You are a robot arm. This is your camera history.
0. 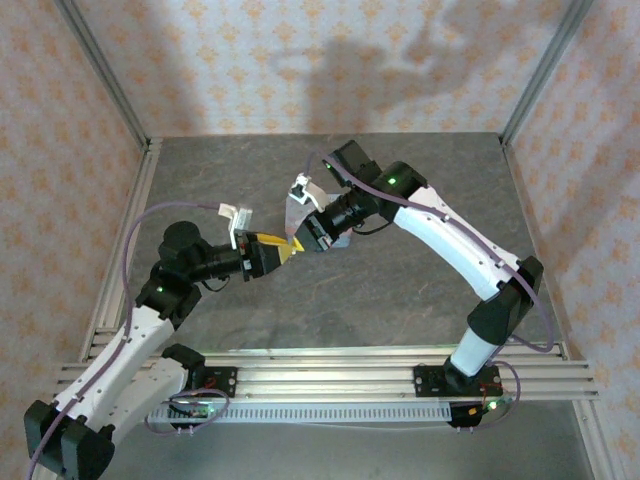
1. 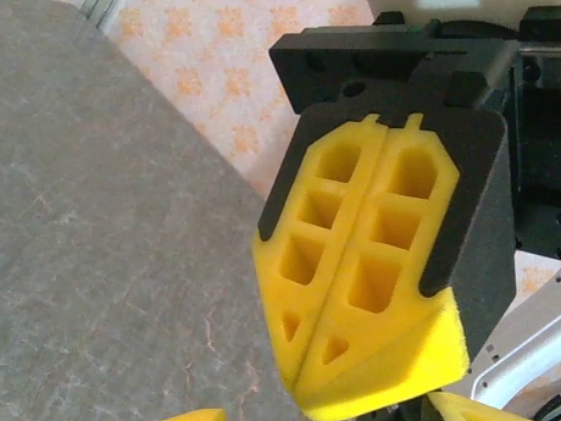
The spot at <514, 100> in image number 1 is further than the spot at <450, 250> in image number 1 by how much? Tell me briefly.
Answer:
I'd say 2.0 centimeters.
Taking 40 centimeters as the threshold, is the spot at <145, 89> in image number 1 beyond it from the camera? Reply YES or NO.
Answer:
YES
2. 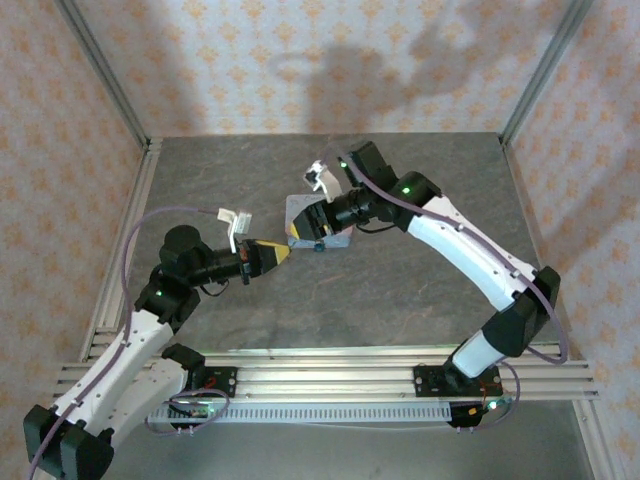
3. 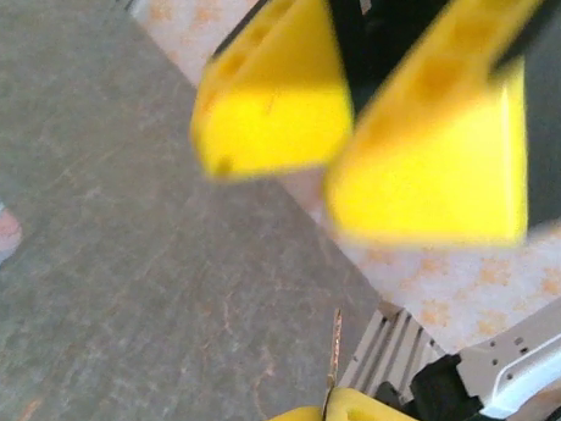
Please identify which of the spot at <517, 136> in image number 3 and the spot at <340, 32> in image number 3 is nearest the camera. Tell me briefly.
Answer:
The spot at <517, 136> in image number 3, by the look of it.
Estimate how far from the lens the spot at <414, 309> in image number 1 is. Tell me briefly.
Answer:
I'd say 8.7 centimeters.
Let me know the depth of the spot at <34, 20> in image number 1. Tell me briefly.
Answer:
72.7 centimeters, roughly.
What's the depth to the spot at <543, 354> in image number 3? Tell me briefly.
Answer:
38.8 centimeters.
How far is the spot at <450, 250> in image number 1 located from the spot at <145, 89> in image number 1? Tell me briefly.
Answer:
About 78.6 centimeters, straight-line.
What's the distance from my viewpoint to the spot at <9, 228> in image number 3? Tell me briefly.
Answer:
Looks like 31.6 centimeters.
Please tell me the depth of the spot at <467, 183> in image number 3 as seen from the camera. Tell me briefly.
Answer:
8.4 centimeters.
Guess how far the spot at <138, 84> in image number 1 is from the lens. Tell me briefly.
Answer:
Close to 80.0 centimeters.
